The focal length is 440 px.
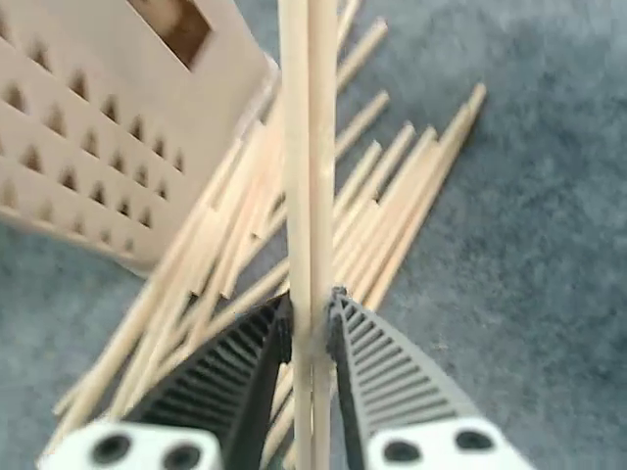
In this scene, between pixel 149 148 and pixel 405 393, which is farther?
pixel 149 148

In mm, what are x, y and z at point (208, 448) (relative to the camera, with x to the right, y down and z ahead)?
(-17, 34, 72)

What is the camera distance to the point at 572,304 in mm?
174

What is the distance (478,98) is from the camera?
0.21 metres

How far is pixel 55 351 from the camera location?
0.25m

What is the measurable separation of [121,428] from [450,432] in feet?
0.18

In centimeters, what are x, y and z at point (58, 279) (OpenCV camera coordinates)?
(-15.0, 2.5, 26.2)

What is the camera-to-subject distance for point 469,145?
20.4 centimetres

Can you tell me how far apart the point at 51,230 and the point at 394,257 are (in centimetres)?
14.0

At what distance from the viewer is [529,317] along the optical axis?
0.582 feet

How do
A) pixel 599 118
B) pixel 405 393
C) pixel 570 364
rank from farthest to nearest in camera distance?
pixel 599 118 > pixel 570 364 > pixel 405 393

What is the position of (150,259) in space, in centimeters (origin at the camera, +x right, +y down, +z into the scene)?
(-8.2, 1.1, 22.3)

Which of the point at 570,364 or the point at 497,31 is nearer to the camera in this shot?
the point at 570,364

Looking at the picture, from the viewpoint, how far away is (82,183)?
17.0cm

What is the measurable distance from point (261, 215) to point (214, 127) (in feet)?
0.16

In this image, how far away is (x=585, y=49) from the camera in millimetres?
198

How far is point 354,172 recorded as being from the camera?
0.715 feet

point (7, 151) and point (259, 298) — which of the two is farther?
point (259, 298)

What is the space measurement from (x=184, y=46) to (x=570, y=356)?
196mm

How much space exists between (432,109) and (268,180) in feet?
0.29

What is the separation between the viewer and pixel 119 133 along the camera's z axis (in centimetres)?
17.3

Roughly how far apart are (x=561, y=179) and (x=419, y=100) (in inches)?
2.92

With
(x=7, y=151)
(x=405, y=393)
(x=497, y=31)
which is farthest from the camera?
(x=497, y=31)
